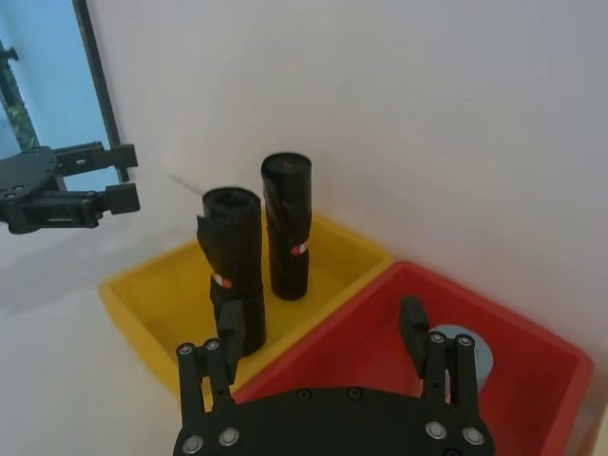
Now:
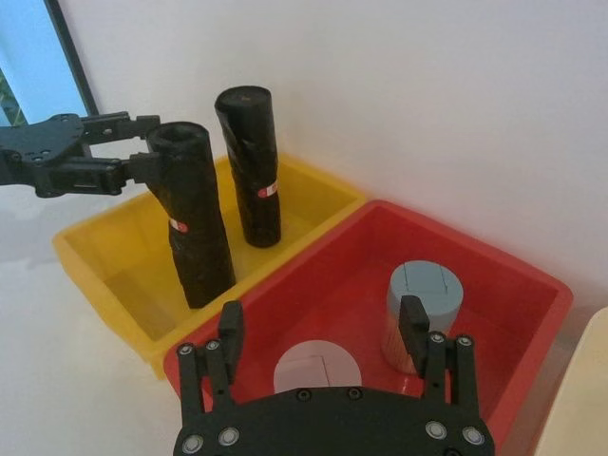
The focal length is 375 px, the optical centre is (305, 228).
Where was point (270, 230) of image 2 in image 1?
[298, 284]
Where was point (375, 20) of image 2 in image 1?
[410, 104]
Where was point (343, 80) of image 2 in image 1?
[376, 151]
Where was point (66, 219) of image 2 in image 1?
[100, 264]
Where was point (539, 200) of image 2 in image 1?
[560, 273]
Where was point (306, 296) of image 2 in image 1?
[337, 354]
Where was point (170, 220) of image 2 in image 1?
[213, 275]
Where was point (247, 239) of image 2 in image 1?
[275, 292]
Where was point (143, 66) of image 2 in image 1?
[180, 120]
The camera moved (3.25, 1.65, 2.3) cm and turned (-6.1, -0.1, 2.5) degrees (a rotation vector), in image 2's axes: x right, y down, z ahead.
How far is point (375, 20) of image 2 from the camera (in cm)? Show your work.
In image 1: (410, 104)
Lens distortion: small
Without the rotation = (410, 104) rotated by (6.1, 0.1, -2.5) degrees = (409, 53)
Disparity in x = 409 - 375 = 34 px
Pixels from centre = 409 - 305 = 104 px
Depth = (focal length × move right - pixels from centre × move ahead) / disparity = (375 × 3.25 - 104 × 2.3) / 34 = (1218.75 - 239.2) / 34 = 979.55 / 34 = 28.8 cm
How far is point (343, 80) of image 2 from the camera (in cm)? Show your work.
In image 1: (376, 151)
Lens distortion: small
Without the rotation = (376, 151) rotated by (6.1, 0.1, -2.5) degrees = (374, 105)
Disparity in x = 374 - 343 = 31 px
Pixels from centre = 374 - 305 = 69 px
Depth = (focal length × move right - pixels from centre × move ahead) / disparity = (375 × 3.25 - 69 × 2.3) / 31 = (1218.75 - 158.7) / 31 = 1060.05 / 31 = 34.2 cm
